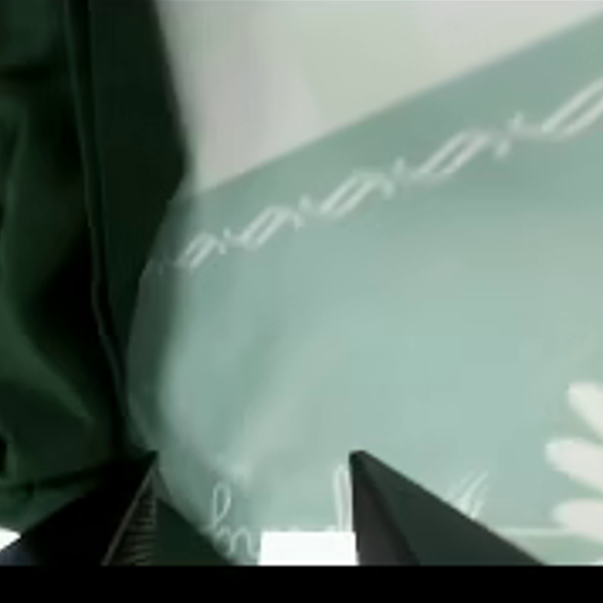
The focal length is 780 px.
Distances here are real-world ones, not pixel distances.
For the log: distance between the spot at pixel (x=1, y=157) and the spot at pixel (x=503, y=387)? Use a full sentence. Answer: The spot at pixel (x=503, y=387) lies at a distance from the spot at pixel (x=1, y=157) of about 8.2 in.
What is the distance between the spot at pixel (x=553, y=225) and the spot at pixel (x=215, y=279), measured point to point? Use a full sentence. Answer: In the real scene, the spot at pixel (x=553, y=225) and the spot at pixel (x=215, y=279) are separated by 4.9 in, point to point.
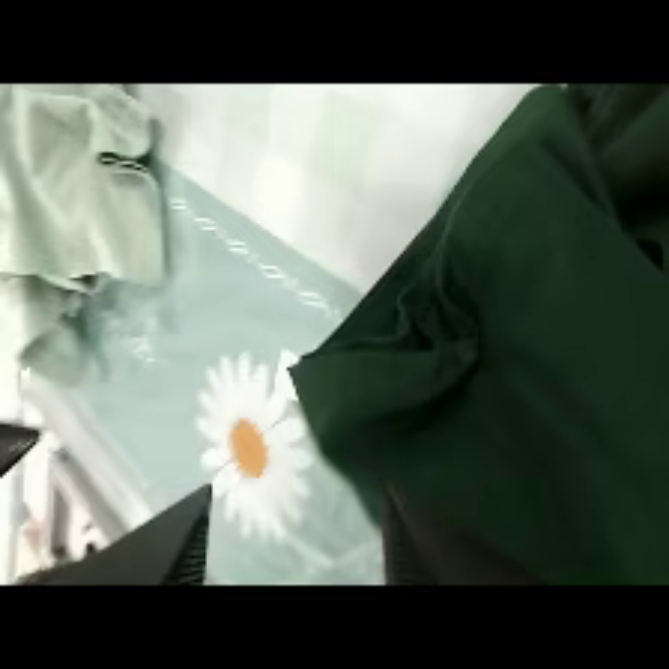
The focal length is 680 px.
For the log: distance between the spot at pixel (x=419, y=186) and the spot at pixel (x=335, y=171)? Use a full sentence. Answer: The spot at pixel (x=335, y=171) lies at a distance from the spot at pixel (x=419, y=186) of about 2.1 in.
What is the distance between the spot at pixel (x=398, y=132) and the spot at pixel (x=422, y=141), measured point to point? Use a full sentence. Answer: In the real scene, the spot at pixel (x=398, y=132) and the spot at pixel (x=422, y=141) are separated by 0.5 in, point to point.
